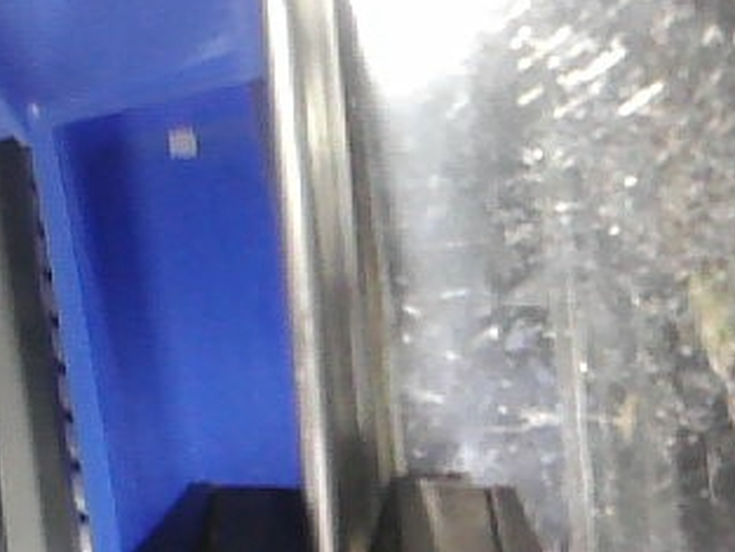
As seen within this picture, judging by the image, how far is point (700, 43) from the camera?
0.141 m

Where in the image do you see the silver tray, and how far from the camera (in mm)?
[705, 344], 141 mm

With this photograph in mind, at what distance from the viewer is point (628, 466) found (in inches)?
5.52

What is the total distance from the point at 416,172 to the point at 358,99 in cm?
1.1

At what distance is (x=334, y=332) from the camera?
11.6 cm

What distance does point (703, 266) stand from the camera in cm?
14.1

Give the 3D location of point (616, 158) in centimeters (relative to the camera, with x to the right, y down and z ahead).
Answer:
(2.9, -1.4, 13.9)

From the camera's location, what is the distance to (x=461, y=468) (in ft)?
0.441

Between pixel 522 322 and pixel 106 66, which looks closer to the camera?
pixel 522 322

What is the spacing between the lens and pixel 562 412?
0.451 feet

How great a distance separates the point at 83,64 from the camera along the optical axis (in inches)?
10.73

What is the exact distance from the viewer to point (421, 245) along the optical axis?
5.31 inches

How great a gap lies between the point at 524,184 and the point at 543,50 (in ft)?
0.051

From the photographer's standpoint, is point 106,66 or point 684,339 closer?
point 684,339

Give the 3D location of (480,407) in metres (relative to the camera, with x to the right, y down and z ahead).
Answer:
(0.013, 0.015, 0.135)

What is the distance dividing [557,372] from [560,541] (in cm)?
2.1

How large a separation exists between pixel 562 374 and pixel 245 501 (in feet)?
0.145
